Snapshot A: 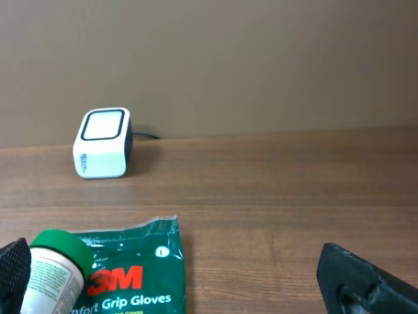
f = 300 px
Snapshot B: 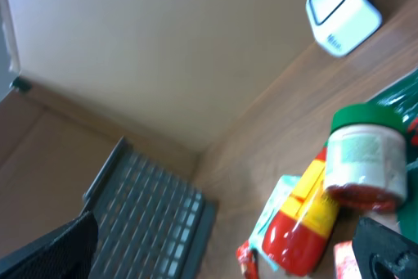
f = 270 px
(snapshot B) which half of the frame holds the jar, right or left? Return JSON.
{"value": "right"}
